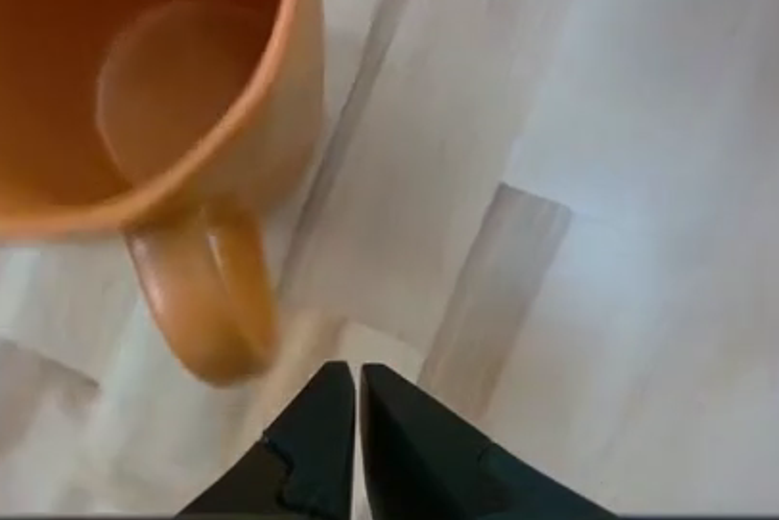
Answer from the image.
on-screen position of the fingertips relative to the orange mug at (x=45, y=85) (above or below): Below.
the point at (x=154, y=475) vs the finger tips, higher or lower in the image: Lower.
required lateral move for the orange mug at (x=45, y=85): Left.
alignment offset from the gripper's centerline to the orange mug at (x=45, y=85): Left 8 cm, up 5 cm.
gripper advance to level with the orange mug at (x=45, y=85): 8 cm.
